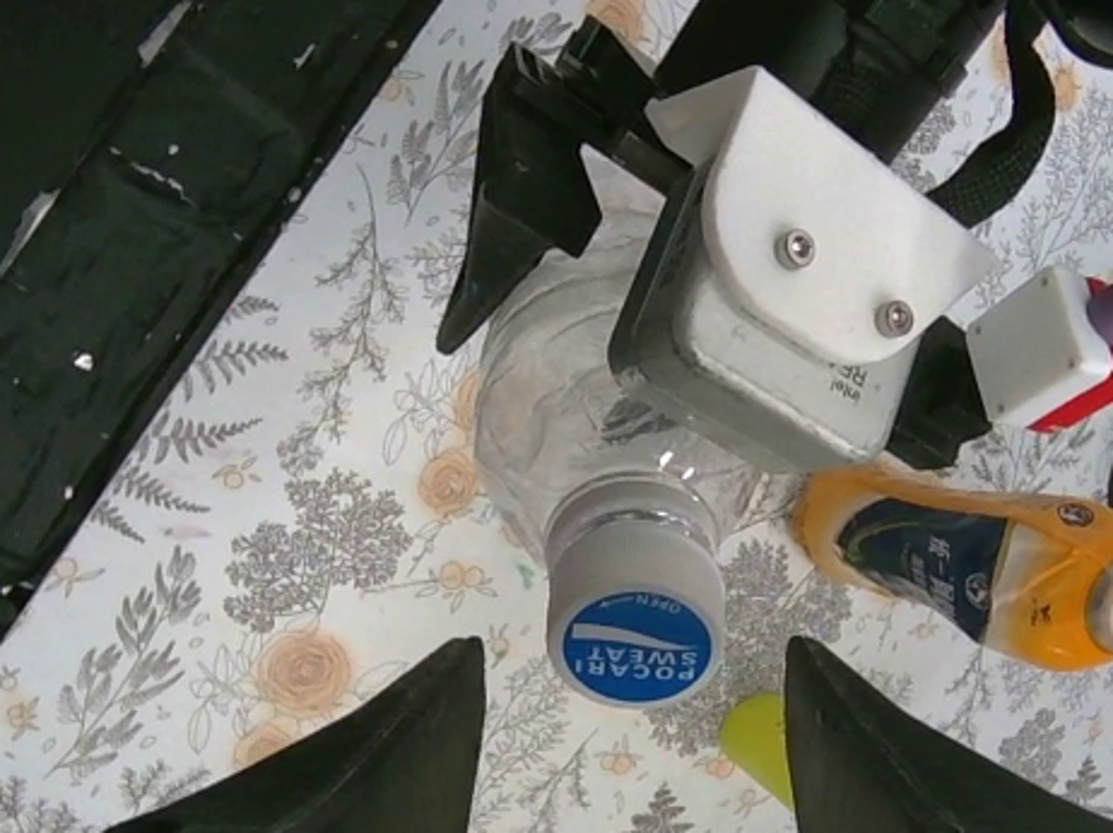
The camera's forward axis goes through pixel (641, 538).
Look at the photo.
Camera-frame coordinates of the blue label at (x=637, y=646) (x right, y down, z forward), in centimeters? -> (-0.1, 1.8, 15.4)
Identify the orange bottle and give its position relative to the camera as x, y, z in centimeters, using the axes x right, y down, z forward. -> (14.5, 1.5, 33.4)
